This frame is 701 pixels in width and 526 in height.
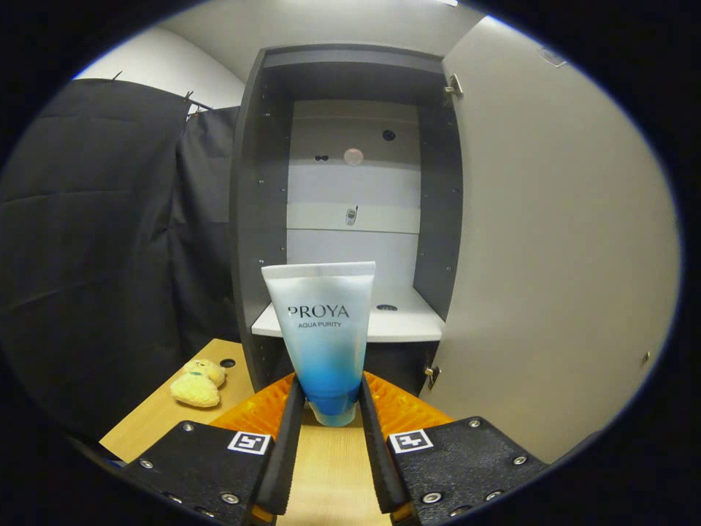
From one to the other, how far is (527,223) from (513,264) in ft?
0.179

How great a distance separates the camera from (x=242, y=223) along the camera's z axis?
1.081ft

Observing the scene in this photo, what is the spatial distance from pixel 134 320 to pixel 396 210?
3.469ft

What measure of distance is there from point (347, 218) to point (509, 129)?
442 mm

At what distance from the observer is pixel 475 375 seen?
25.6 cm

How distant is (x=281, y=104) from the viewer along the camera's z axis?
420 mm

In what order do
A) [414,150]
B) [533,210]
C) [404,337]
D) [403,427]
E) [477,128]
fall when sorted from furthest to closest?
[414,150], [404,337], [477,128], [533,210], [403,427]

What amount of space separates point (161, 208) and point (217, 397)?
0.892m

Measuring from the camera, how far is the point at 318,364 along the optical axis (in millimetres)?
103

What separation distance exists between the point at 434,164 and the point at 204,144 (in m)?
1.050

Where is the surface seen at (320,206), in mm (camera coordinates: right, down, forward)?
(-74, -161, 575)

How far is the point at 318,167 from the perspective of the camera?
56.2cm

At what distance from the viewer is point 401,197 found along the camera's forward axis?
577 mm

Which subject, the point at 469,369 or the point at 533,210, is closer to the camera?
the point at 533,210

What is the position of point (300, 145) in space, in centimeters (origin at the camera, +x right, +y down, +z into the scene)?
(-12.5, -35.4, 54.9)

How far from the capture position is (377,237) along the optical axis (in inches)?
23.37

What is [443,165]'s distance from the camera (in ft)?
1.349

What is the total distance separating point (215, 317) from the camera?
899 millimetres

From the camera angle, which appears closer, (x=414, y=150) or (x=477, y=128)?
(x=477, y=128)

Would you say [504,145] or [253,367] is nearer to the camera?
[504,145]

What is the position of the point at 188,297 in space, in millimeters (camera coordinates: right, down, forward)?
(-698, 166, 852)

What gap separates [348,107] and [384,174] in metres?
0.257

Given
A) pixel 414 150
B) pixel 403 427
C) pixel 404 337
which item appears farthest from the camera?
pixel 414 150
